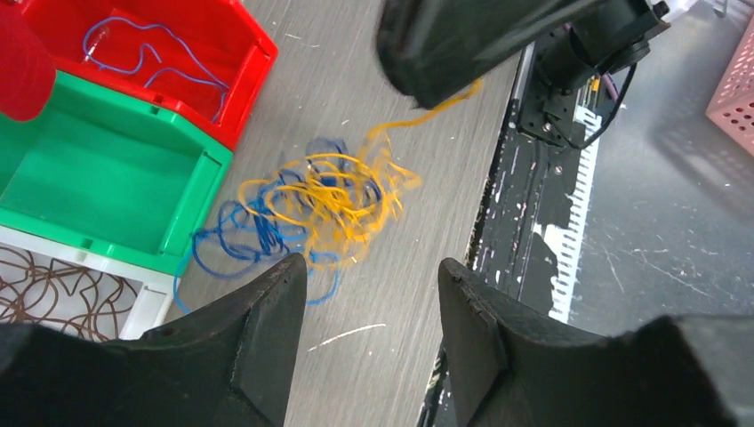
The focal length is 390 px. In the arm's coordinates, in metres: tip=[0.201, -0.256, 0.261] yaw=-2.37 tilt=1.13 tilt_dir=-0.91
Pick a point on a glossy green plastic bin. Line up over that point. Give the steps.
Glossy green plastic bin: pixel (114, 169)
Spot straight below the gripper: (320, 291)
Gap right in the picture ≈ -0.197 m
Gap up in the picture ≈ 0.110 m
Picture right, in the arm's axes = (cos(yaw), sin(yaw)) = (cos(-2.37), sin(-2.37)) = (-0.717, -0.697)
Picture up, in the arm's axes = (-sin(yaw), cos(yaw)) = (0.697, -0.717)
Move = gap right × picture right + gap up × picture up = -0.197 × (-0.717, -0.697) + 0.110 × (0.697, -0.717) = (0.218, 0.058) m
Goal = tip + move = (0.201, -0.256) + (0.218, 0.058) = (0.419, -0.198) m
Distance to move = √(0.218² + 0.058²) = 0.226 m
Lined up already (within 0.02 m)? 0.226 ≥ 0.02, so no
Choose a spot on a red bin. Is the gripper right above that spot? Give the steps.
Red bin: pixel (189, 51)
Spot straight below the gripper: (320, 291)
Gap right in the picture ≈ -0.137 m
Gap up in the picture ≈ 0.225 m
Picture right, in the arm's axes = (cos(yaw), sin(yaw)) = (cos(-2.37), sin(-2.37)) = (-0.717, -0.697)
Picture up, in the arm's axes = (-sin(yaw), cos(yaw)) = (0.697, -0.717)
Move = gap right × picture right + gap up × picture up = -0.137 × (-0.717, -0.697) + 0.225 × (0.697, -0.717) = (0.255, -0.066) m
Goal = tip + move = (0.201, -0.256) + (0.255, -0.066) = (0.456, -0.322) m
Distance to move = √(0.255² + (-0.066)²) = 0.263 m
Lined up (within 0.02 m)? 0.263 ≥ 0.02, so no
